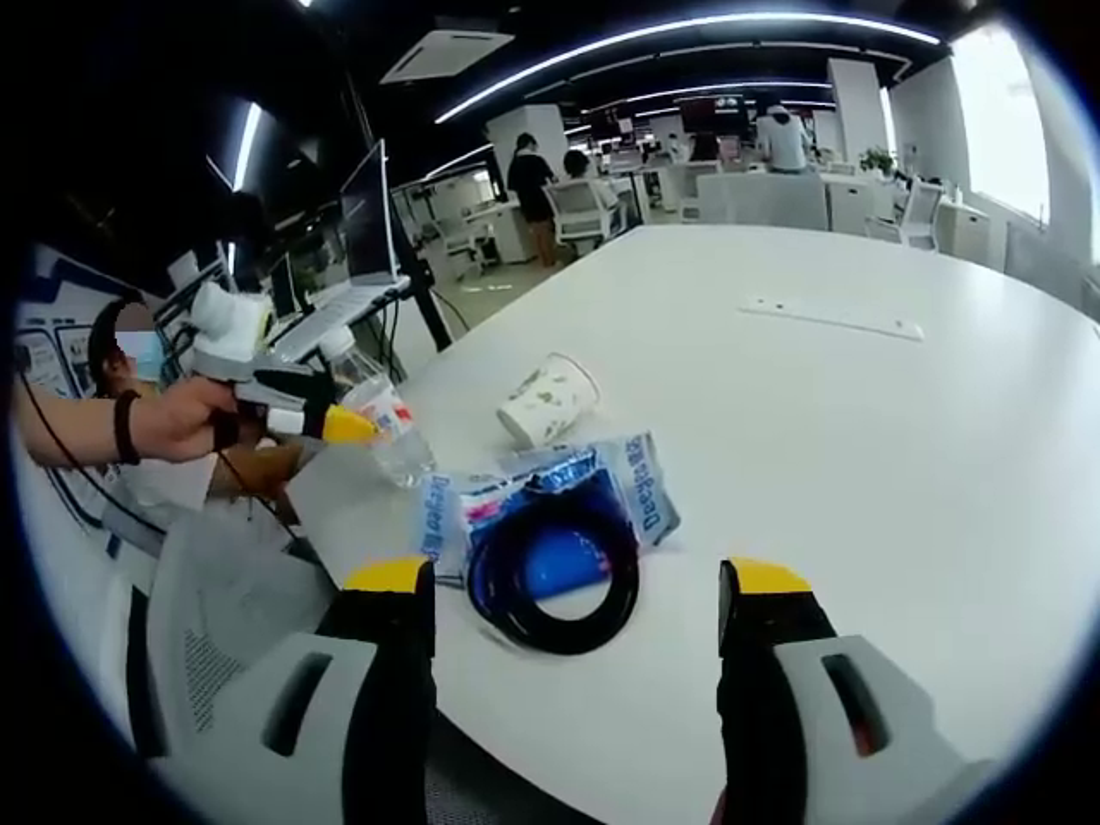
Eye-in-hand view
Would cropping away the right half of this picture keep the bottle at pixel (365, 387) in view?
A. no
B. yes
B
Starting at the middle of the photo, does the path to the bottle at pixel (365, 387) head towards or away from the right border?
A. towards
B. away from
B
